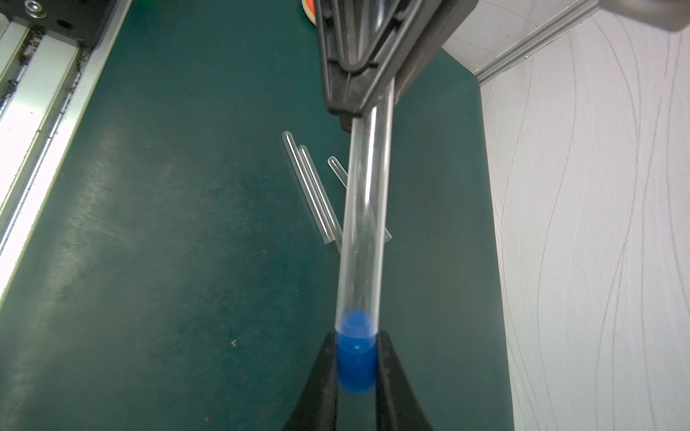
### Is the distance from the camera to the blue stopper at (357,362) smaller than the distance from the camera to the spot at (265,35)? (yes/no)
Yes.

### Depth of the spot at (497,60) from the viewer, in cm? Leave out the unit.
68.2

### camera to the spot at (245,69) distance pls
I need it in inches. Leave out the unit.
12.7

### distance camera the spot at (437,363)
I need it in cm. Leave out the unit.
41.6

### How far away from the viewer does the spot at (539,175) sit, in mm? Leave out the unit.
559

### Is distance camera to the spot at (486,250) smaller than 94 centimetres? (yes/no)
Yes.

